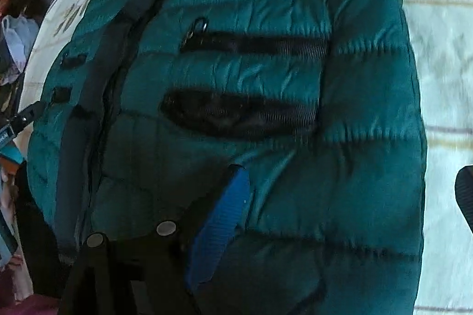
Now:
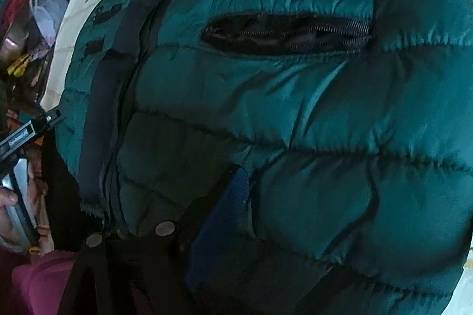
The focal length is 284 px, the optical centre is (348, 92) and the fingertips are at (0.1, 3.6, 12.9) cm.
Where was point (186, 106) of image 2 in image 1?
[150, 178]
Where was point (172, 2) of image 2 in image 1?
[133, 65]
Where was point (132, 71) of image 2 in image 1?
[99, 134]
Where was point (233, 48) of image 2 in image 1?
[190, 125]
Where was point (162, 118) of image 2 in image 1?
[129, 186]
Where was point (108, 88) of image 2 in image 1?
[77, 145]
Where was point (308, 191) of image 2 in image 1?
[265, 270]
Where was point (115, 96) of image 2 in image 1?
[85, 155]
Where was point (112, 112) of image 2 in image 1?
[82, 170]
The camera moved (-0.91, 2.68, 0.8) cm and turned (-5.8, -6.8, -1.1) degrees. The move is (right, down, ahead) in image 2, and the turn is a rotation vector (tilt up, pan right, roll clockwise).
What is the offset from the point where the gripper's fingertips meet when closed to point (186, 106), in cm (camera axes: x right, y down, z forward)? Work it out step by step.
In image 1: (150, 178)
Lens distortion: too large to triangulate
Depth ≈ 13.9 cm
Right of the camera ≈ -9.0 cm
Down from the camera ≈ 0.8 cm
From the fingertips = (right, down, depth) - fingertips = (-9.0, 0.8, 13.9) - (0.1, 3.6, 12.9) = (-9.1, -2.8, 1.0) cm
Between the fingers? no
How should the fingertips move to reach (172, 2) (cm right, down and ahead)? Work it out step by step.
In image 1: (133, 65)
Lens distortion: too large to triangulate
Depth ≈ 17.6 cm
Right of the camera ≈ -13.2 cm
Down from the camera ≈ -6.7 cm
From the fingertips = (right, down, depth) - fingertips = (-13.2, -6.7, 17.6) - (0.1, 3.6, 12.9) = (-13.3, -10.3, 4.7) cm
Between the fingers? no
